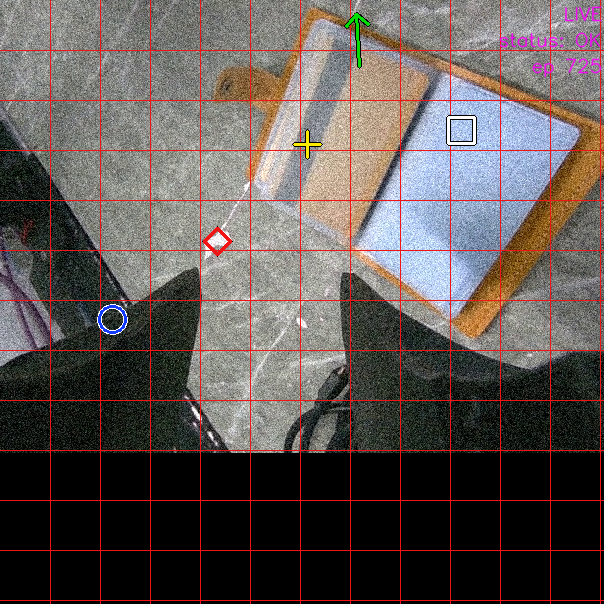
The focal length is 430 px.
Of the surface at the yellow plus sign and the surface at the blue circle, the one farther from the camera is the surface at the yellow plus sign.
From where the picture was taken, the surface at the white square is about 18.7 cm away.
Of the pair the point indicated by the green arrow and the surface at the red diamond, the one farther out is the surface at the red diamond.
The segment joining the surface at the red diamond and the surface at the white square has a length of 17.8 cm.
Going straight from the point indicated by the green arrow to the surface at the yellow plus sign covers 7.1 cm.
